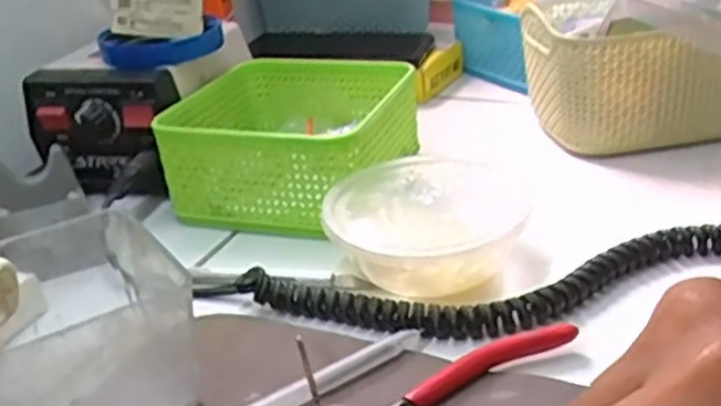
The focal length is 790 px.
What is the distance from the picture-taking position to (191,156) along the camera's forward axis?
45.9 cm

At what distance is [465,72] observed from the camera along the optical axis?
691mm

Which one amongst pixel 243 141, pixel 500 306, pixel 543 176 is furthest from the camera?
pixel 543 176

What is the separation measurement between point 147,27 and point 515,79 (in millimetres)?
285

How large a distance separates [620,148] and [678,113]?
4.2cm

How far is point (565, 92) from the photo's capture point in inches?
19.37

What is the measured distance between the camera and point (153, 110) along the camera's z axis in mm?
487

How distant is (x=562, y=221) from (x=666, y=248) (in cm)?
17.5

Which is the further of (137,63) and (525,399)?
(137,63)

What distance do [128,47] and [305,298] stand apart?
218mm

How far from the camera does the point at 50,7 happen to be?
59.1 centimetres

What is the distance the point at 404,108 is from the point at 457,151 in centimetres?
16.5

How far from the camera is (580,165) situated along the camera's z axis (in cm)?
51.6

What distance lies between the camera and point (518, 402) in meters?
0.315

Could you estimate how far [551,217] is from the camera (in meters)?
0.573

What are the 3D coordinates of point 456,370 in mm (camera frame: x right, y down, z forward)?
(40, 70, 327)

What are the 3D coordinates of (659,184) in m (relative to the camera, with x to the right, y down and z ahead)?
(0.189, -0.012, 0.487)

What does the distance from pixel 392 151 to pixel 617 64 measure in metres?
0.147

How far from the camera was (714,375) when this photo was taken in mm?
155

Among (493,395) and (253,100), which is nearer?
(493,395)

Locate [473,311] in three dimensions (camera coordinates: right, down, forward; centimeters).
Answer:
(5.1, 4.9, 35.4)

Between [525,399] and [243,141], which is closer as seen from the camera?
[525,399]

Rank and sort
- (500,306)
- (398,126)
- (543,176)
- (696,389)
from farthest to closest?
1. (543,176)
2. (398,126)
3. (500,306)
4. (696,389)
